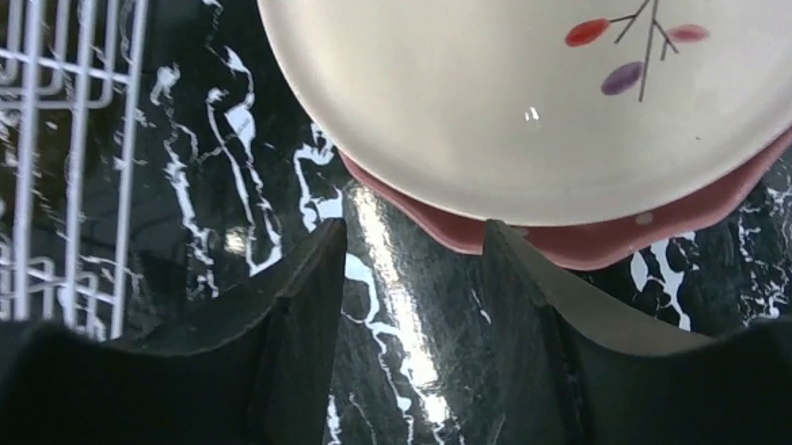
[request] Pushing the cream sprig plate at pixel x=549, y=7 rightward: does that bring it nearer the image centre?
[reply] no
[request] Suppose the image is cut in two down the middle and only the right piece is saved. Is the part of the pink scalloped plate at pixel x=617, y=238 in the saved piece?
[reply] yes
